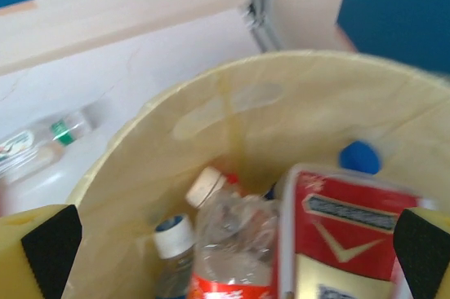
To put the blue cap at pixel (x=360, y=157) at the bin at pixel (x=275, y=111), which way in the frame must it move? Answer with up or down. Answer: up
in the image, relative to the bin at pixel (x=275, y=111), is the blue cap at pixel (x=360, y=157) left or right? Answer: right
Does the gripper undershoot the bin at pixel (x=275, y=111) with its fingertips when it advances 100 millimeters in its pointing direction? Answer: yes
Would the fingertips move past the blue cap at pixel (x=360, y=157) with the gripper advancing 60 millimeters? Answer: no
